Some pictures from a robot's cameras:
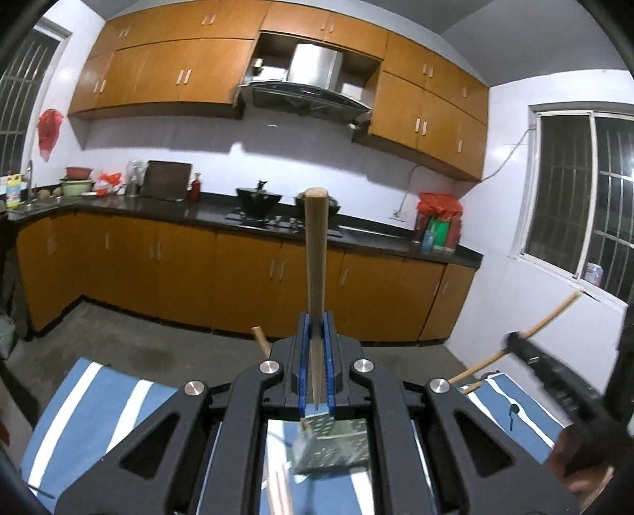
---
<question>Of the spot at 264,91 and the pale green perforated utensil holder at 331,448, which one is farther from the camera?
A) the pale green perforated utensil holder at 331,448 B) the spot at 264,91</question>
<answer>B) the spot at 264,91</answer>
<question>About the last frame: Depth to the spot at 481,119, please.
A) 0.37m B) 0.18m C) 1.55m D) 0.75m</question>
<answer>C) 1.55m</answer>
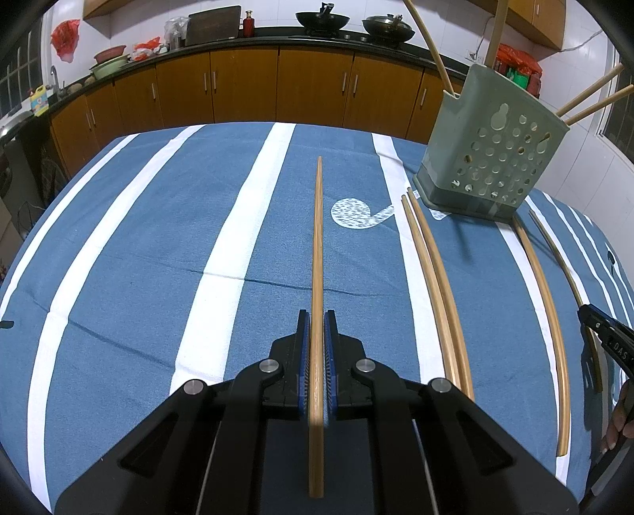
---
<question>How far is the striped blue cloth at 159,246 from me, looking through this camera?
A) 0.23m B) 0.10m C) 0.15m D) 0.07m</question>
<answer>C) 0.15m</answer>
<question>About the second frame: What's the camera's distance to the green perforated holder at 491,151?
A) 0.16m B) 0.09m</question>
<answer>A) 0.16m</answer>
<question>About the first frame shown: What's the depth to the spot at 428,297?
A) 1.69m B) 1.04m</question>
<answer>A) 1.69m</answer>
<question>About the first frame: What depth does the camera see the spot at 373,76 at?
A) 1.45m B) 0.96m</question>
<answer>A) 1.45m</answer>
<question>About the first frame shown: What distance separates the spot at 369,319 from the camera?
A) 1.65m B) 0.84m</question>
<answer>A) 1.65m</answer>
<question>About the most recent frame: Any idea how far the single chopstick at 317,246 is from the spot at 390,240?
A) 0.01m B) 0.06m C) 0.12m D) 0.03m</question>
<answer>B) 0.06m</answer>
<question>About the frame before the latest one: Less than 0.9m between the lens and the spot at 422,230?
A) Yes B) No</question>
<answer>B) No</answer>
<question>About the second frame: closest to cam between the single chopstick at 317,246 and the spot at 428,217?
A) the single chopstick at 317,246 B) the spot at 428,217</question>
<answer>A) the single chopstick at 317,246</answer>
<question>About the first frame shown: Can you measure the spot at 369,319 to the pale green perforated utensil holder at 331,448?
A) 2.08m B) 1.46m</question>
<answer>B) 1.46m</answer>
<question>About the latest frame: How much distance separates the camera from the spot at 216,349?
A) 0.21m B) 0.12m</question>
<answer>B) 0.12m</answer>
